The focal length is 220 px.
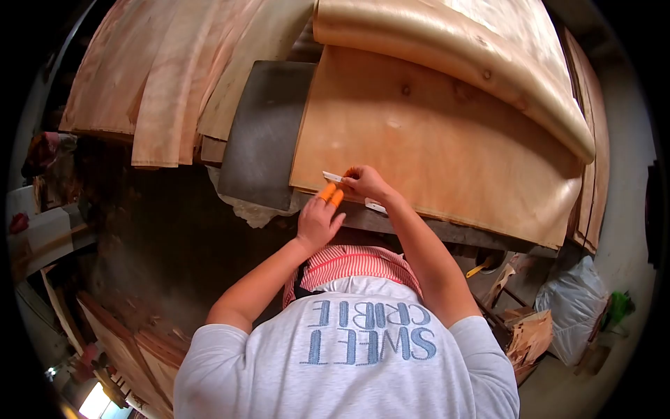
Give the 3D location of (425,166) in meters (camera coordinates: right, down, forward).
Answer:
(0.227, -0.123, 0.498)

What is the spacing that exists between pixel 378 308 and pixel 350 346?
0.212 ft

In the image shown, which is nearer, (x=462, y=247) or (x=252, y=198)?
(x=252, y=198)

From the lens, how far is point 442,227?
552mm

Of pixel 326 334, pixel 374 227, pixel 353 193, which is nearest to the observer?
pixel 326 334

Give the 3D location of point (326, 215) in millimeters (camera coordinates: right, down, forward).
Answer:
(-17, 2, 439)

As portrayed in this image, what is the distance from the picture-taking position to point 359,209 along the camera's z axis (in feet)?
1.714

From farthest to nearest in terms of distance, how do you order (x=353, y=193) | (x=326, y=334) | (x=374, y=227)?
1. (x=374, y=227)
2. (x=353, y=193)
3. (x=326, y=334)

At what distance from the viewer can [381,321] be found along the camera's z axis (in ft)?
0.716

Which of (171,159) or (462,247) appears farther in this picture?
(462,247)

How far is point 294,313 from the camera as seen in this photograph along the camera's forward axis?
238 millimetres

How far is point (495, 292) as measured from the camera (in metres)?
1.420

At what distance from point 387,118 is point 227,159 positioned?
1.383ft

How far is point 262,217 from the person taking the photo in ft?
3.771

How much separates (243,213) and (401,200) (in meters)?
0.953

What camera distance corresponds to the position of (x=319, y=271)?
42.0 centimetres

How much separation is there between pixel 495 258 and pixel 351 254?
2.134 ft

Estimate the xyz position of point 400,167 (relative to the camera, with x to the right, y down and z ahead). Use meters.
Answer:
(0.159, -0.116, 0.495)

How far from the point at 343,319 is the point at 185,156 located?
0.656 metres

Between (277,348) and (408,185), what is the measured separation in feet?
1.487

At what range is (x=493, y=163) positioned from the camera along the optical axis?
499 millimetres

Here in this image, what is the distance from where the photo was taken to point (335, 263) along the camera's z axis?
43.0 cm

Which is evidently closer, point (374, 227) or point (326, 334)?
point (326, 334)
